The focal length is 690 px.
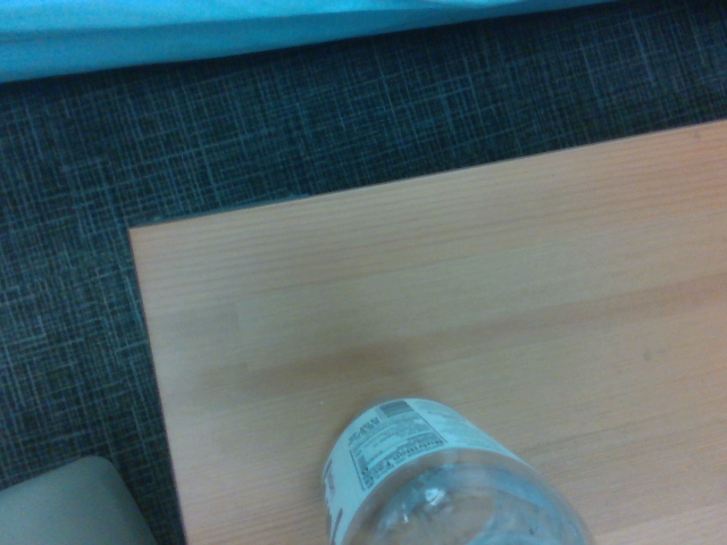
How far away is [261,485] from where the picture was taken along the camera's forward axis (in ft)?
0.92

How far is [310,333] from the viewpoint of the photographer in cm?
28.6

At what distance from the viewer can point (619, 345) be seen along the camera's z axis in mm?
301

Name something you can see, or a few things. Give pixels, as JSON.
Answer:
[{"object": "bottle", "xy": [448, 478]}]

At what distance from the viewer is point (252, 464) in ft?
0.92

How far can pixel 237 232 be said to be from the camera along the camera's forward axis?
28.4 centimetres

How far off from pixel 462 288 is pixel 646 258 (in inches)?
3.27

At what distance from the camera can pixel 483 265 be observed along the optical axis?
0.29m

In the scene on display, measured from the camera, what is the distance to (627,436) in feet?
0.98

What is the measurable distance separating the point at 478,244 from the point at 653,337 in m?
0.09

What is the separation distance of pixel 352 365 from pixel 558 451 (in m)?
0.10

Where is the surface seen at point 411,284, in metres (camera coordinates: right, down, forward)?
(0.020, 0.006, 0.291)

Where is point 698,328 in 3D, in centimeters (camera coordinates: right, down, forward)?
(14.6, 2.5, 30.5)

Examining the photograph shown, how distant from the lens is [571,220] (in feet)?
0.98

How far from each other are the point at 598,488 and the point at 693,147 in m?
0.16
